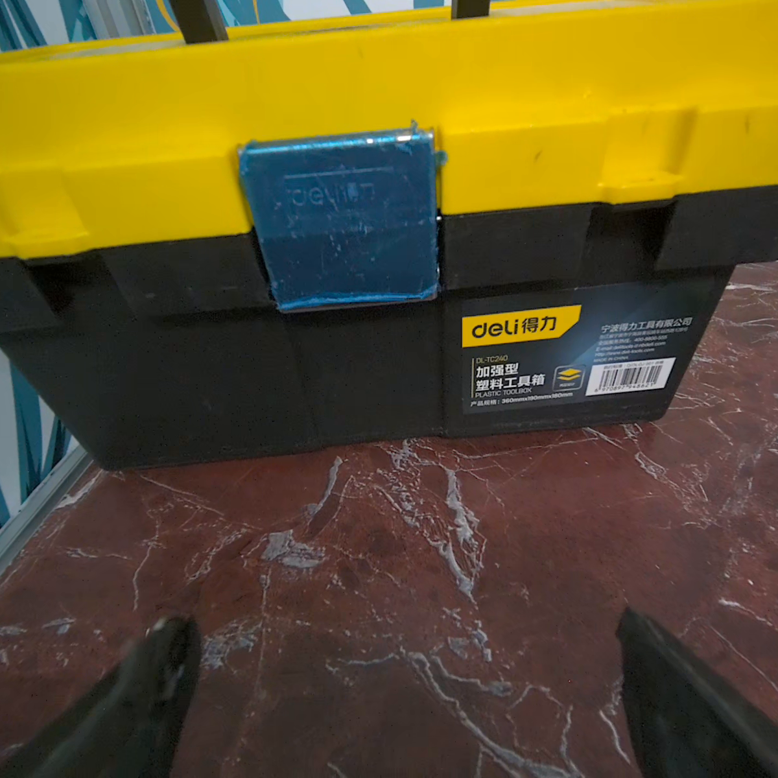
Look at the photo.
Determine the displacement, expressed in the gripper frame, that brings the fingertips to the yellow-lidded black toolbox at (324, 203). No need to be exact. Write numbers in words.
=> Three centimetres left, then seven centimetres up, then ten centimetres forward
